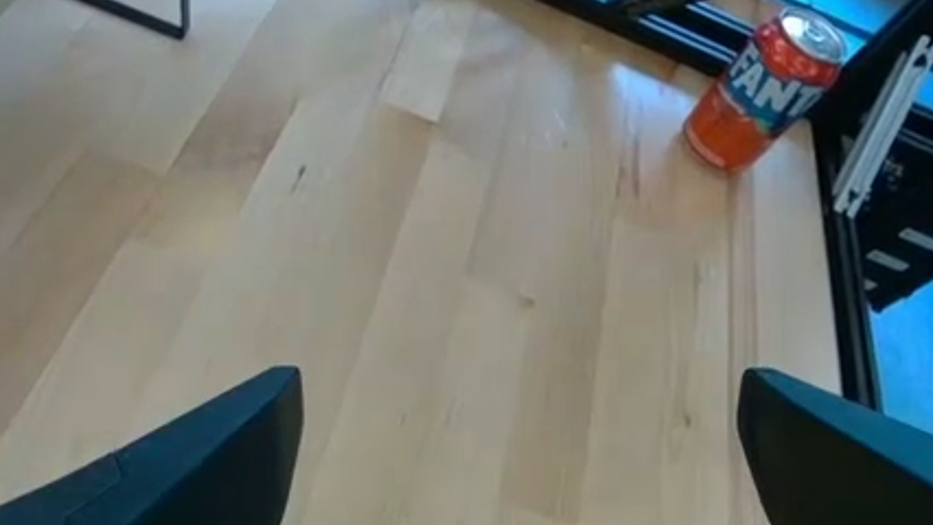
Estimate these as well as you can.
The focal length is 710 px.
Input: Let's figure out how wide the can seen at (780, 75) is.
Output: 6 cm.
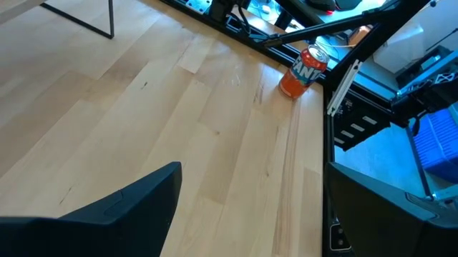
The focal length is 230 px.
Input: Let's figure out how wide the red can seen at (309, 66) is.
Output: 6 cm.
